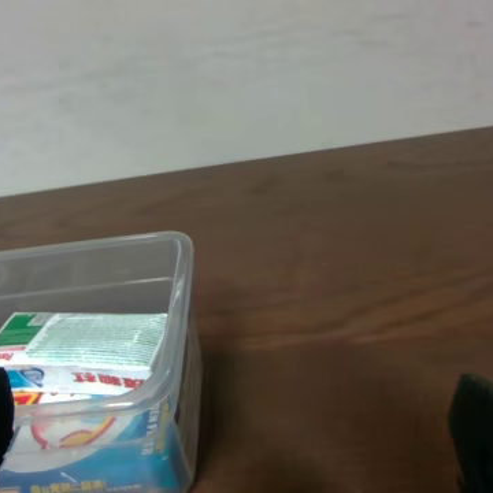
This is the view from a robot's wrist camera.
Only counting the approach direction, the container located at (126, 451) is forward of the fingertip plane by 8.7 centimetres.
To center on the container, the arm must translate left.
